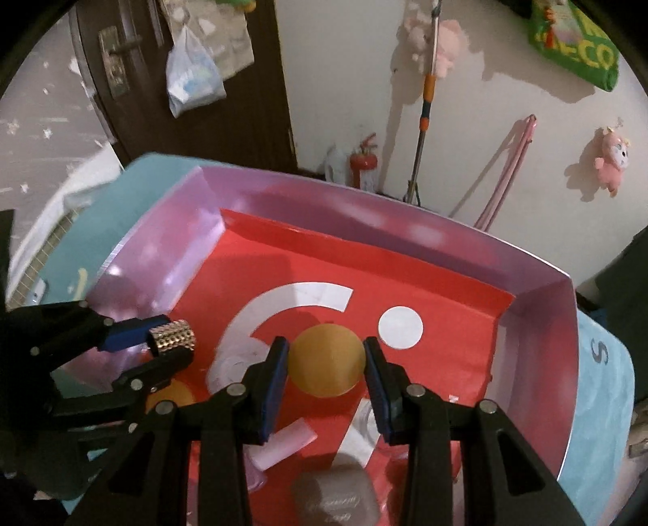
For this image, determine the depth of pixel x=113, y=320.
12 cm
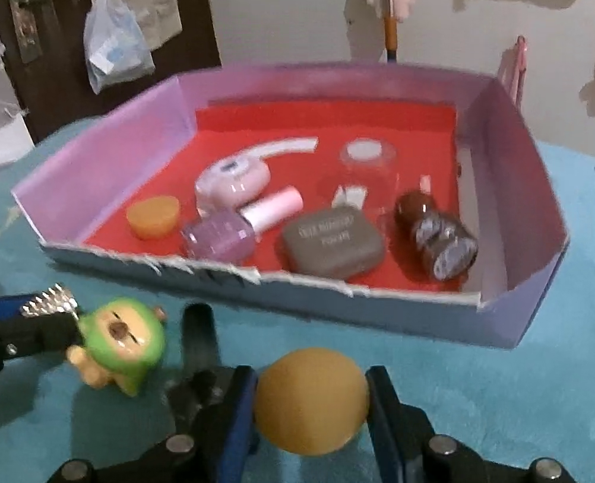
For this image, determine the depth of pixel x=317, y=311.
16 cm
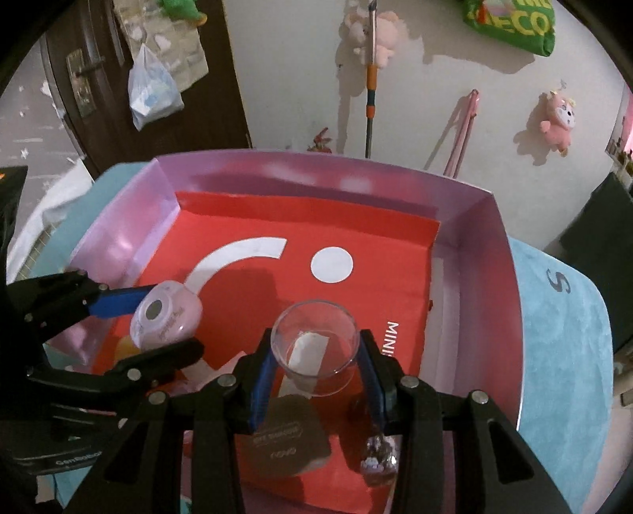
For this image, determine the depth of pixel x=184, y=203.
22 cm
